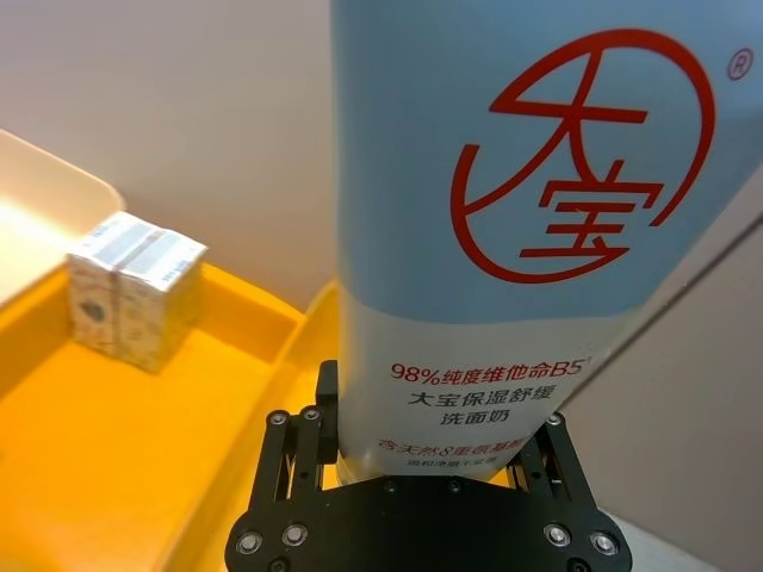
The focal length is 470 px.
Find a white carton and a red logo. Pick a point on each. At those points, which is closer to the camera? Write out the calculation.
White carton: pixel (160, 283), depth ≈ 32.1 cm
Red logo: pixel (587, 253), depth ≈ 7.0 cm
Comparison: 7.0 < 32.1
Closer: red logo
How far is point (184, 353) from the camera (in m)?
0.404
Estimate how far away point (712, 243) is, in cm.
29.8
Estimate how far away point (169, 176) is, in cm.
39.1
